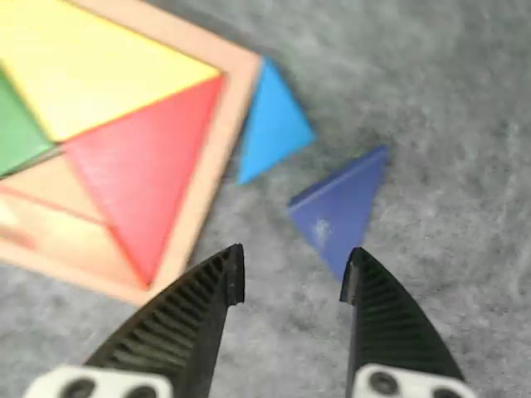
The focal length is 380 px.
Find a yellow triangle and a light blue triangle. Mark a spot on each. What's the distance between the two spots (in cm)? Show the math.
Yellow triangle: pixel (84, 70), depth ≈ 13.7 cm
Light blue triangle: pixel (277, 128), depth ≈ 14.1 cm
Difference in the image plane ≈ 7.3 cm
Depth difference = 14.1 - 13.7 = 0.4 cm
Straight-line distance = √(difference in the image plane² + depth difference²) = √(7.3² + 0.4²) = 7.3 cm
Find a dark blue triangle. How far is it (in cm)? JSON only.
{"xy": [330, 213], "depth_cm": 15.7}
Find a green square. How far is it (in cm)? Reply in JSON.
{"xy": [22, 141], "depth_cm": 14.5}
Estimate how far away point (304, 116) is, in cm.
14.9
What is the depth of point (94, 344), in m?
0.197
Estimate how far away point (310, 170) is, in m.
0.158
